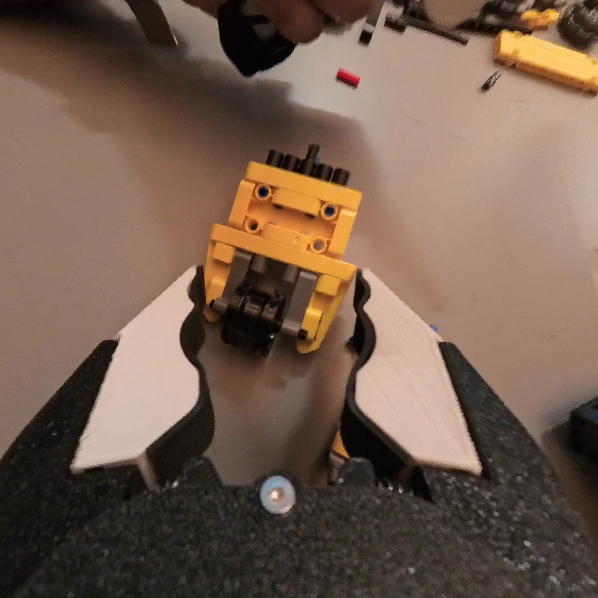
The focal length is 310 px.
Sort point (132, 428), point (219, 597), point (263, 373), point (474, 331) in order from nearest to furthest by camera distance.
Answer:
1. point (219, 597)
2. point (132, 428)
3. point (263, 373)
4. point (474, 331)

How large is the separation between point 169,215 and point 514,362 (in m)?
0.21

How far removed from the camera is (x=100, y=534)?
0.05 meters

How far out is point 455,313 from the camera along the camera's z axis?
0.18m

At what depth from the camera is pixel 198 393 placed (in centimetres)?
7.3

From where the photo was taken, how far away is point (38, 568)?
0.147 ft

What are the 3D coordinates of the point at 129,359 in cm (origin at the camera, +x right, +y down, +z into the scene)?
(-4.6, 1.6, 8.1)

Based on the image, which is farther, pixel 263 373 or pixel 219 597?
pixel 263 373

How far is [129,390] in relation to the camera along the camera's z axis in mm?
73

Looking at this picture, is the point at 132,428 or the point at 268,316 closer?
the point at 132,428

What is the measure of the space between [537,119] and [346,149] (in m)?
0.15

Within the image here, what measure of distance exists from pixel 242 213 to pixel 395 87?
157 millimetres

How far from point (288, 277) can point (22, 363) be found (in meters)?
0.13

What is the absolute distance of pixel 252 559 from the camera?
45 millimetres

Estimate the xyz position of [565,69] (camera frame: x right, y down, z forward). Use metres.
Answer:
(0.196, -0.170, 0.239)

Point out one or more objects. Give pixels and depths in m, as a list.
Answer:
- black wheels (590, 17): 0.250 m
- grey tabletop (75, 188): 0.160 m

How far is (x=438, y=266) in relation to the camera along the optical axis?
0.19 metres

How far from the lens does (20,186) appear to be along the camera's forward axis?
0.15 m
